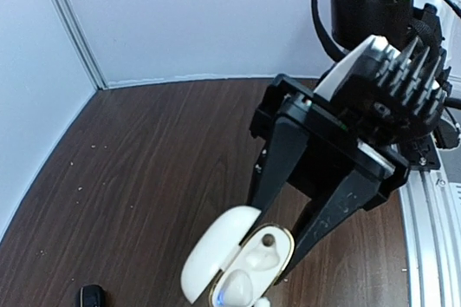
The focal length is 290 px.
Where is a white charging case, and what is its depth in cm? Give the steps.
Pixel: (224, 257)
Edges: (201, 238), (268, 288)
Size in pixels = sqrt((268 - 201)^2 + (288 - 238)^2) = 84 px
True size ≈ 4.0 cm
Distance = focal length * true size / size in pixels = 290 * 4.0 / 84 = 13.8 cm
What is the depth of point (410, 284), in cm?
30.6
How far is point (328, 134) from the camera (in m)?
0.152
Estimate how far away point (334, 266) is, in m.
0.340
